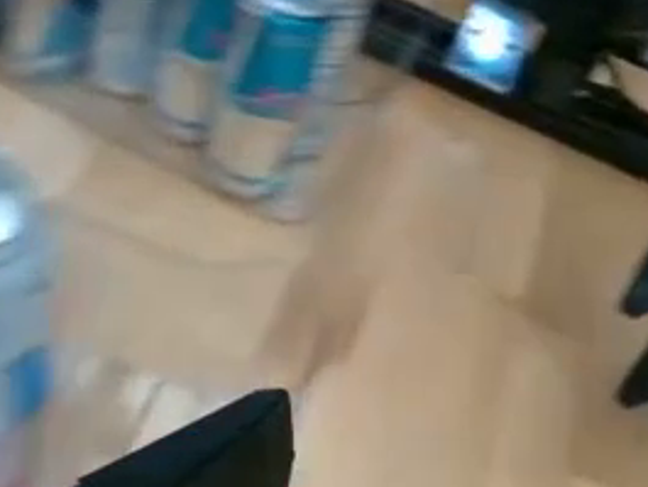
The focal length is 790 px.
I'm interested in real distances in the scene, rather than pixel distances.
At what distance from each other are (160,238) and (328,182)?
0.12 m

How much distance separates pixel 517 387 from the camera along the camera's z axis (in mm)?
468

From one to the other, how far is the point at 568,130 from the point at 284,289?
1.007ft

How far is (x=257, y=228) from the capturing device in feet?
1.66

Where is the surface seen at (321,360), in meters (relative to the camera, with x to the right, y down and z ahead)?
(0.000, 0.066, 0.450)

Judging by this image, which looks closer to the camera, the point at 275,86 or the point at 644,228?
the point at 275,86

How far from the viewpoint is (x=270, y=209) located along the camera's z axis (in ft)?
1.70

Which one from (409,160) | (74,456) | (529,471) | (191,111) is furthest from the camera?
(409,160)

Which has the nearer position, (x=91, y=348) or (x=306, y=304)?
(x=91, y=348)

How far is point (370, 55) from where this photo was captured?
0.66 m

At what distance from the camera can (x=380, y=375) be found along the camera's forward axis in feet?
1.48

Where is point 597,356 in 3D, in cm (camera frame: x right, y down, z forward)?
(18.1, 7.4, 50.1)

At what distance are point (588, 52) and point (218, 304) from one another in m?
0.34

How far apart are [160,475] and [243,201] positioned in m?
0.44

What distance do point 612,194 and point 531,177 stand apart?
0.07m

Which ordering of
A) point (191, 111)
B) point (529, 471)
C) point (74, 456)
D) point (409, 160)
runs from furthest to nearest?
point (409, 160)
point (191, 111)
point (529, 471)
point (74, 456)

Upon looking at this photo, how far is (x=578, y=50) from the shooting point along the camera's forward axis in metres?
0.59

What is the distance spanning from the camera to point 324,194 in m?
0.54

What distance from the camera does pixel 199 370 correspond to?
16.85 inches

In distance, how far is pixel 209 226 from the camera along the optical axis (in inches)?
19.56

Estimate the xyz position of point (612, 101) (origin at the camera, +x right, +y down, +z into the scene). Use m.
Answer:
(0.253, -0.125, 0.673)

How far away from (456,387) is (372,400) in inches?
2.10
